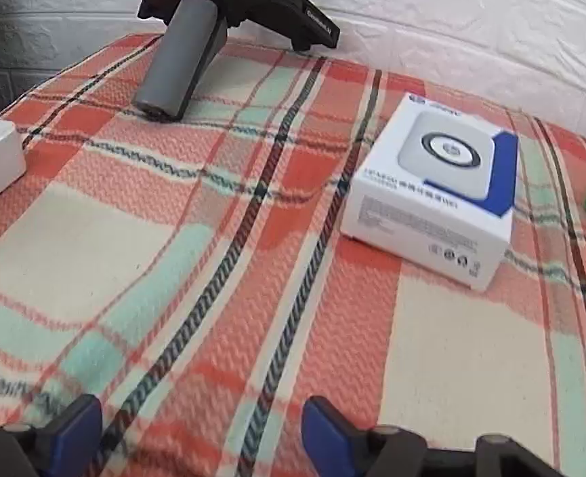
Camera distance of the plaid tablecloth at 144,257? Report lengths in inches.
around 8.5 in
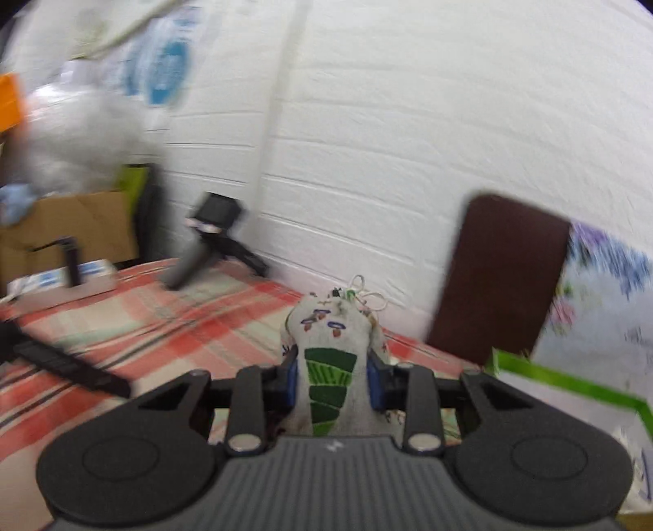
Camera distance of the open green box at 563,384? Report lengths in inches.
around 10.9 in
